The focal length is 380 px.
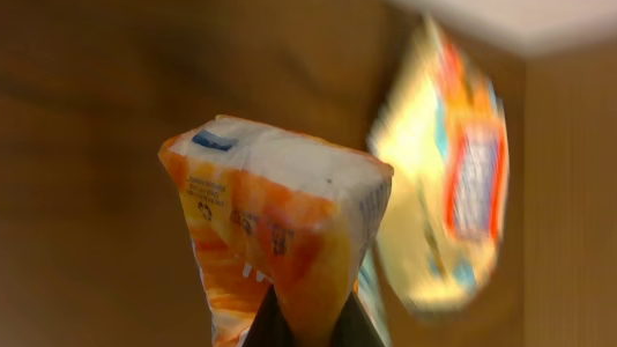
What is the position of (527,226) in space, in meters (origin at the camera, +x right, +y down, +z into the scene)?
(0.298, 0.072, 0.514)

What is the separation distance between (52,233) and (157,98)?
0.084 meters

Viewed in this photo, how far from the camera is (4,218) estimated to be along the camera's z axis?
158 mm

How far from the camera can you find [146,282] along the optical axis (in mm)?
196

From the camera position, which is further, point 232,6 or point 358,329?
point 232,6

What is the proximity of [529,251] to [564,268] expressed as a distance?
0.043 meters

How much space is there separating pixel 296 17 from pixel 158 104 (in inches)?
4.70

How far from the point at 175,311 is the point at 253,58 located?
0.160 meters

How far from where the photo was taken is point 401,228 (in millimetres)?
277

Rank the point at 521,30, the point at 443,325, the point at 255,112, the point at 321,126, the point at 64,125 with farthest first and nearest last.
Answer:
the point at 521,30 > the point at 443,325 > the point at 321,126 > the point at 255,112 > the point at 64,125

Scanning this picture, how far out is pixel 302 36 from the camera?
267 millimetres

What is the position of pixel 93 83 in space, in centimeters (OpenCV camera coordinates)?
(-10.6, -4.4, 18.1)

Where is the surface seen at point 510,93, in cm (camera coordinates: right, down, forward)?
(25.8, -10.3, 48.4)

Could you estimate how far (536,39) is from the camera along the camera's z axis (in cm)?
48.0

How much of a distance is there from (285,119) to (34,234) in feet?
0.513

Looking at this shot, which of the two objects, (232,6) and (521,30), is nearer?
(232,6)

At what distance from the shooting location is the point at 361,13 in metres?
0.307

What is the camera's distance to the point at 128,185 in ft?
0.628

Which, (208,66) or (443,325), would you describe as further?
(443,325)

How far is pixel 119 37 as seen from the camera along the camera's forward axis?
189mm

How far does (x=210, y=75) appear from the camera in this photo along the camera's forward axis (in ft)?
0.727

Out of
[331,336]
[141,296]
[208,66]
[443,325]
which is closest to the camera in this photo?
[331,336]

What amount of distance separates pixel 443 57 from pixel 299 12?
0.115 m
